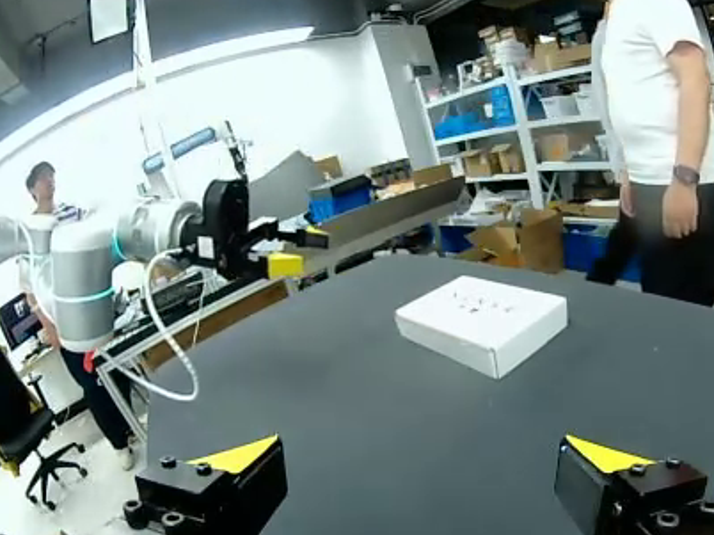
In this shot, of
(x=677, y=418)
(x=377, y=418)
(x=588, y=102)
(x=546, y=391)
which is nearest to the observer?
(x=677, y=418)

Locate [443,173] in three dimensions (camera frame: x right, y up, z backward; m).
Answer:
(0.587, 0.676, -2.550)

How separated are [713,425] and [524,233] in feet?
6.804

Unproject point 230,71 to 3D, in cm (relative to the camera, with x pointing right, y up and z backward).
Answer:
(-133.6, 195.8, -324.3)

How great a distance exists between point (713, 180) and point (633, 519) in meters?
0.958

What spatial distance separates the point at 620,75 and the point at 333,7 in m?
3.529

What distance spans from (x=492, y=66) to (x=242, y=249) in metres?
3.277

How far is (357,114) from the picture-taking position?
3.854 m

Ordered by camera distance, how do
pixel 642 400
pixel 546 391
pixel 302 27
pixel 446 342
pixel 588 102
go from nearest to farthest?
pixel 642 400 < pixel 546 391 < pixel 446 342 < pixel 588 102 < pixel 302 27

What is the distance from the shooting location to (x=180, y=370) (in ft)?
2.313

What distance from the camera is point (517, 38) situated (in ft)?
8.479

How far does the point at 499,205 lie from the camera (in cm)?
310.0

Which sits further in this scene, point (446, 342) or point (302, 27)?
point (302, 27)

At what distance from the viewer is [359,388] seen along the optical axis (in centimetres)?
44.3

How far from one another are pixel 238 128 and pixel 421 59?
6.994 feet

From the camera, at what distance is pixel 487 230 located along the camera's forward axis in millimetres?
2293

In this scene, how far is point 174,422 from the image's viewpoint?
50.3 centimetres

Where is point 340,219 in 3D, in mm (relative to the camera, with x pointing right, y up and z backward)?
(-97, 266, -2074)

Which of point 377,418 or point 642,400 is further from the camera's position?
point 377,418

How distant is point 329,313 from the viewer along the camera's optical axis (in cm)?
72.9

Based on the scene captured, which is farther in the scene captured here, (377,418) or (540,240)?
(540,240)

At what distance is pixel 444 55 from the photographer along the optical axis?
3890 mm

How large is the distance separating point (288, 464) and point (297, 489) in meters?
0.043
